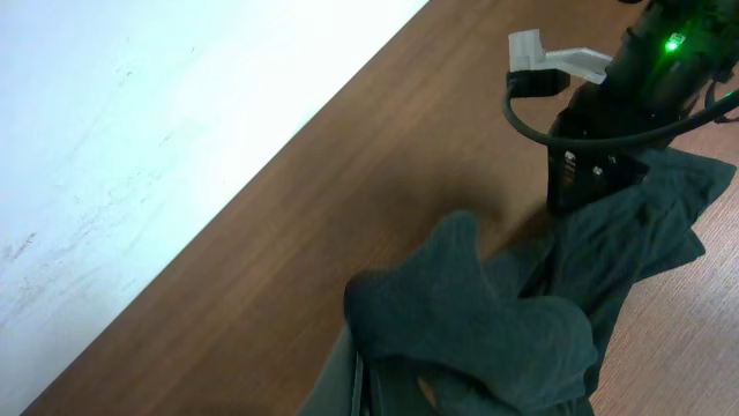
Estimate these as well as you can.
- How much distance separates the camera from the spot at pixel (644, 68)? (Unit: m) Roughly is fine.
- 0.24 m.
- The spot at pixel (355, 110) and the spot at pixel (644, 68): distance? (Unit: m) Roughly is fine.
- 0.39 m.
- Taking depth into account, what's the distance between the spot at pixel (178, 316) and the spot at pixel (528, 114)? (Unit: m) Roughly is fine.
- 0.54 m.
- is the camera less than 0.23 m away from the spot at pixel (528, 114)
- Nope.
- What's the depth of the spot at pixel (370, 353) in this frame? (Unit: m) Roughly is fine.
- 0.08 m.
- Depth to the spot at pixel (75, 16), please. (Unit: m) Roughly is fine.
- 0.32 m.
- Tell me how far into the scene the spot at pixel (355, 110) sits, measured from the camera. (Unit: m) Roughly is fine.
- 0.57 m.
